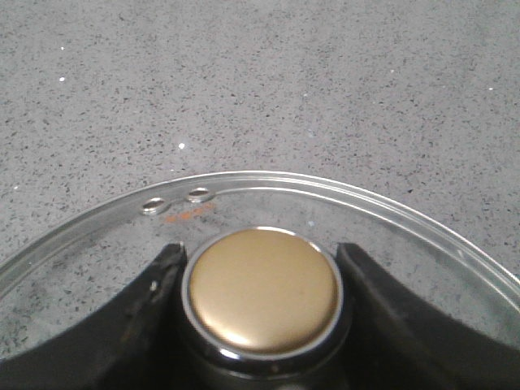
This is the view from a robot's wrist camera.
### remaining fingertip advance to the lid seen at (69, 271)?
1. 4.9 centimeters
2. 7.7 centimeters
2

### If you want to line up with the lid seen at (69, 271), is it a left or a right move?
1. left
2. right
1

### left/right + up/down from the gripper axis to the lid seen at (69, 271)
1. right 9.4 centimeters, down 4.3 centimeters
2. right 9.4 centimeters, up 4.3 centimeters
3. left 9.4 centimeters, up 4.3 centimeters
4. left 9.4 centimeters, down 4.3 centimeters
4

